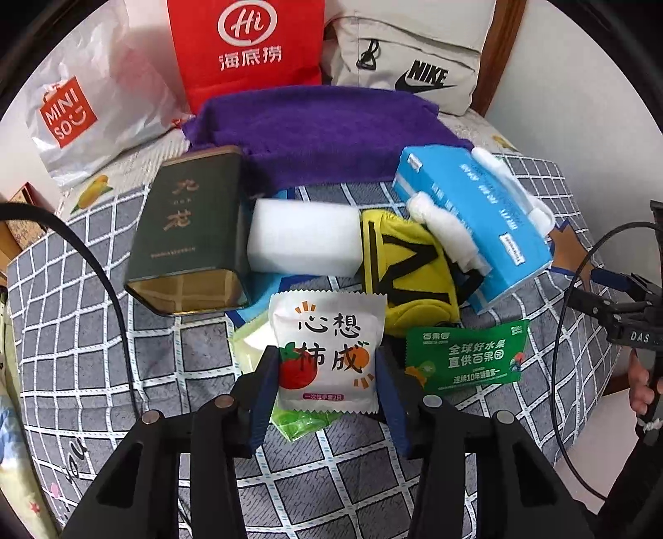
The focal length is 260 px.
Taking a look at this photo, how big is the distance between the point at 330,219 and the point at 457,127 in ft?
1.27

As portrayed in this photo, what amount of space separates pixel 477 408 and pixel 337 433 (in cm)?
11.2

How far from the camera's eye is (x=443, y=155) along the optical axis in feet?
0.65

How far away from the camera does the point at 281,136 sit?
0.27 meters

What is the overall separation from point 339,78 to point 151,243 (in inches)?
16.01

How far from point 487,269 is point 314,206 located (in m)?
0.14

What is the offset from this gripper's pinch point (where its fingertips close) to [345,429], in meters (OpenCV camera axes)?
(0.012, 0.056, 0.016)

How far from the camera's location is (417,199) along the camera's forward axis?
0.608 feet

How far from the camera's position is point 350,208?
190 millimetres

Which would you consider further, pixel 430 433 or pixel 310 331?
pixel 310 331

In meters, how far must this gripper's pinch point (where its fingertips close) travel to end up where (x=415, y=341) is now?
0.06

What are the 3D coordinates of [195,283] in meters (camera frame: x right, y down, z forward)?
(-0.077, -0.003, 0.136)

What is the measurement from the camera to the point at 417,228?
194 millimetres

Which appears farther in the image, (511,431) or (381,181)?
(381,181)

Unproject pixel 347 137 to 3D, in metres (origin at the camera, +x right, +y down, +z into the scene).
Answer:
(0.025, -0.190, 0.279)

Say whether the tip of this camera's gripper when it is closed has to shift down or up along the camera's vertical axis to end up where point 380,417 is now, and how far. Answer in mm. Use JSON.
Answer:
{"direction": "down", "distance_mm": 51}

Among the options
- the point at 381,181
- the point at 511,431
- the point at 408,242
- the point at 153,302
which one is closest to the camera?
the point at 511,431

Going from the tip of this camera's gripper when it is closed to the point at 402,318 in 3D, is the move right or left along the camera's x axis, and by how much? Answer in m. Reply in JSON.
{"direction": "right", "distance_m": 0.048}

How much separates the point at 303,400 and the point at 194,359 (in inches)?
3.70

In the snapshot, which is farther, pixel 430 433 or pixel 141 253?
pixel 141 253

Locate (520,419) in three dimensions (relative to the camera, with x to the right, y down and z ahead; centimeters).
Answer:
(16.9, 11.5, 15.2)

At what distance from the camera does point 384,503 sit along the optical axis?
0.402 ft

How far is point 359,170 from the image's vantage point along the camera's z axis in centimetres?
23.3

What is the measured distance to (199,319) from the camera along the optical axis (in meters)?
0.17

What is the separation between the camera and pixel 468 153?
20.7cm

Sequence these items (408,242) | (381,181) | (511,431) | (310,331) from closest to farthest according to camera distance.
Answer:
(511,431)
(310,331)
(408,242)
(381,181)

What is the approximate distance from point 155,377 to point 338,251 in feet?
0.52
